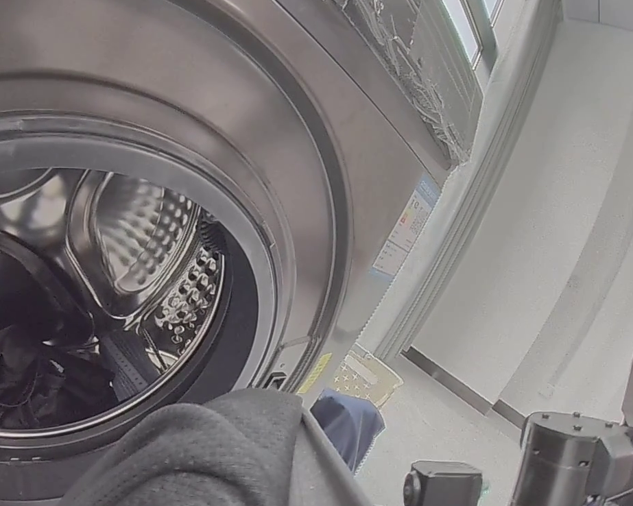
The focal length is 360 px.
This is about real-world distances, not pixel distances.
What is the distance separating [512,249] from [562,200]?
45.5cm

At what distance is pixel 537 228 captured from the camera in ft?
7.00

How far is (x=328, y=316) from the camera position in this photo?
33.4 cm

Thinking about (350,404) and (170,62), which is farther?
(350,404)

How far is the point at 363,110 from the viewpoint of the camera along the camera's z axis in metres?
0.23

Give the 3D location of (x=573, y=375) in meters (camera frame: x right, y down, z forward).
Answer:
(1.702, 0.821, 2.065)

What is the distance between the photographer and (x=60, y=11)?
0.10 meters

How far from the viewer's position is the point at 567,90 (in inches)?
82.15

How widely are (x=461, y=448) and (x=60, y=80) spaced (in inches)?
74.80

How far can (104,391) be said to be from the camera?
1.298ft

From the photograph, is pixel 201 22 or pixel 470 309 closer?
pixel 201 22

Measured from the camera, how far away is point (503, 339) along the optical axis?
7.067 feet

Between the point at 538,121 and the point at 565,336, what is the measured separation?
4.689 ft

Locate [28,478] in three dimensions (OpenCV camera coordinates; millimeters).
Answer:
(-236, 204, 217)

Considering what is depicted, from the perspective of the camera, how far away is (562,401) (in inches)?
82.08

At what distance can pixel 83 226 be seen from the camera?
396 mm

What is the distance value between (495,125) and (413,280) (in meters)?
0.96

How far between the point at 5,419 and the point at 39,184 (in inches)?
10.43

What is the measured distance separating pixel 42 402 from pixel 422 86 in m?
0.48

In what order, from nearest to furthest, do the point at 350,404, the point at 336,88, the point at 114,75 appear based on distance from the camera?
the point at 114,75, the point at 336,88, the point at 350,404

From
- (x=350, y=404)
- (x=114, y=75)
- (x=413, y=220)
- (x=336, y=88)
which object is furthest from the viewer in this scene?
(x=350, y=404)

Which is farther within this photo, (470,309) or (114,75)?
(470,309)

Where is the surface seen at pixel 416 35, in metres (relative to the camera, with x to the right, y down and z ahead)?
(0.076, -0.153, 0.227)
